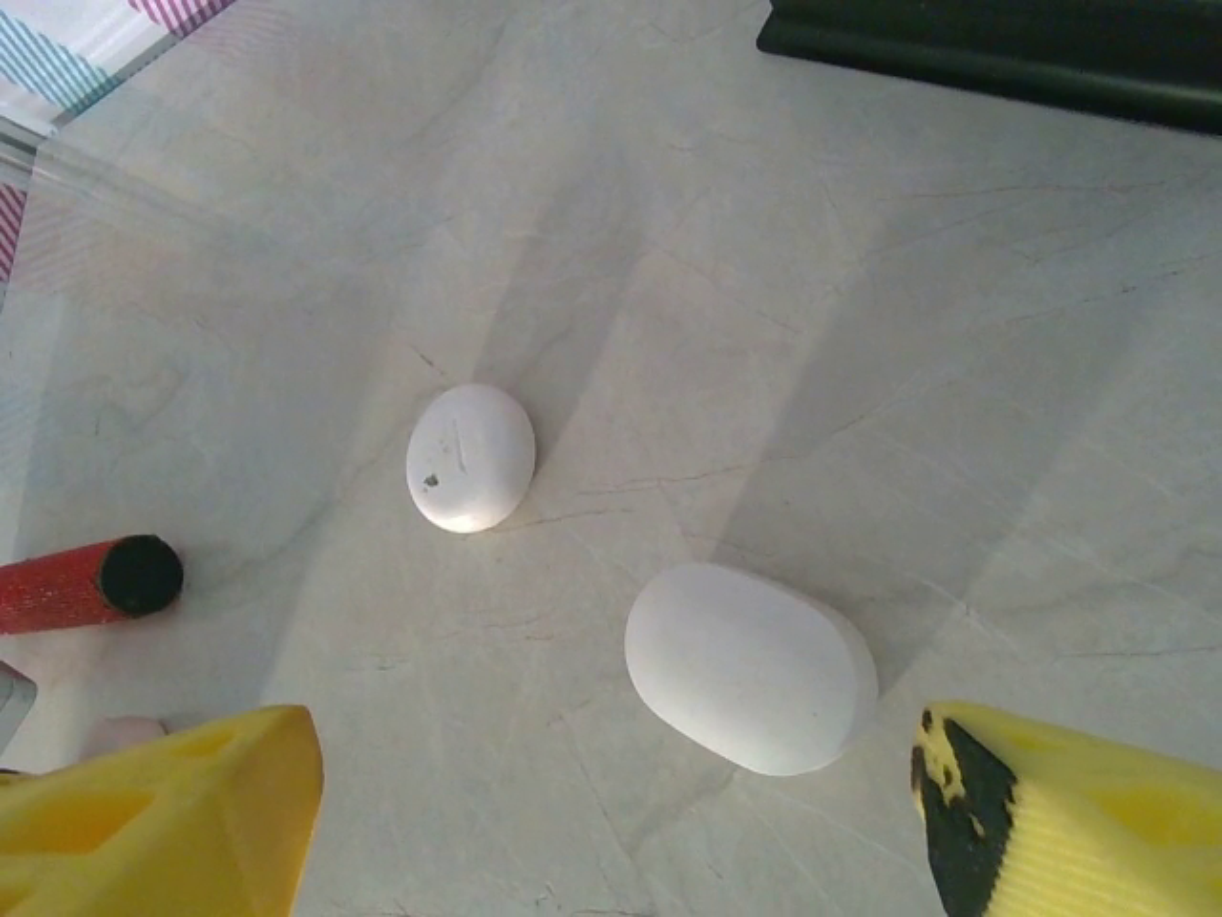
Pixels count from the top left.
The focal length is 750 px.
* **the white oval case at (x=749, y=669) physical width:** 4 cm
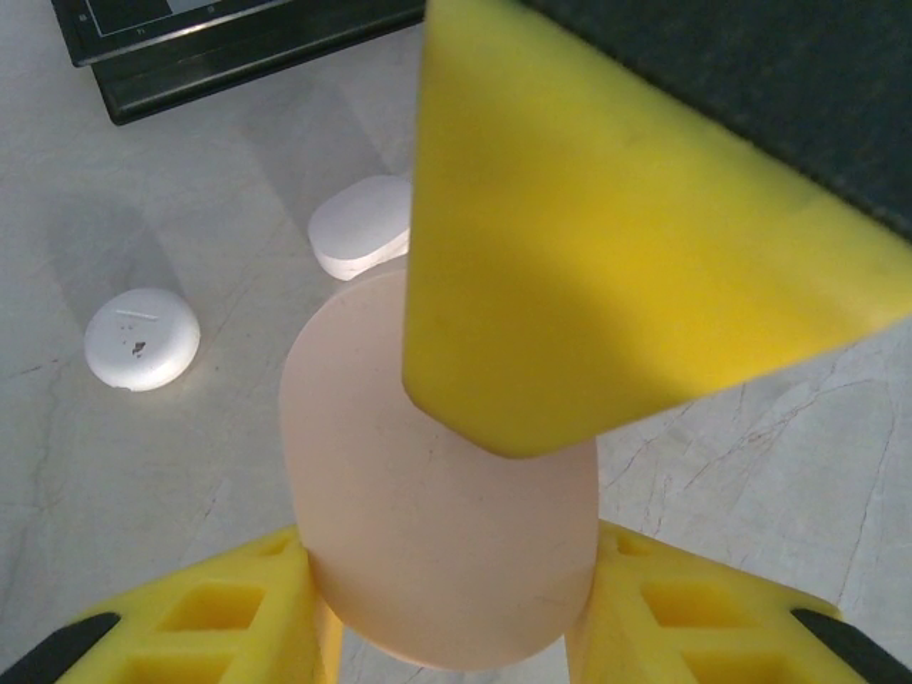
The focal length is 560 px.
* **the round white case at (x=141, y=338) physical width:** 5 cm
